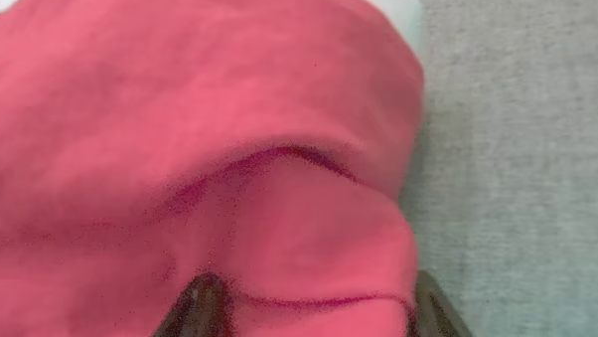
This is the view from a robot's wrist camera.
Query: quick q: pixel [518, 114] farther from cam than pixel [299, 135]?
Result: Yes
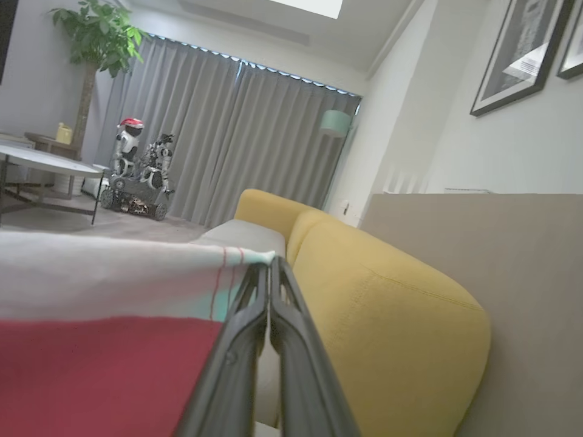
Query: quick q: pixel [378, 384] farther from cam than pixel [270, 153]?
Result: No
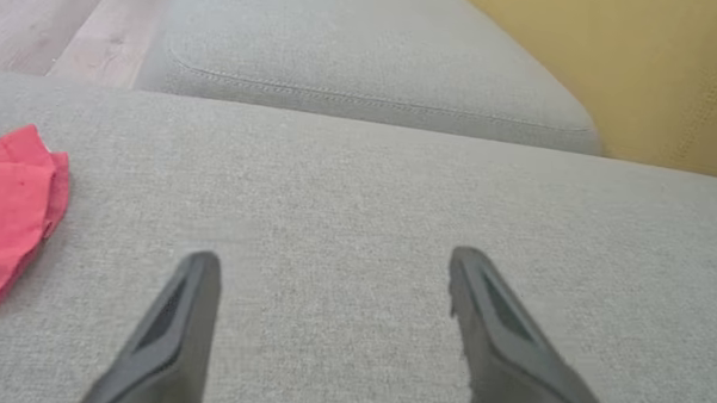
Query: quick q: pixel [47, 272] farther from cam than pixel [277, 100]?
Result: No
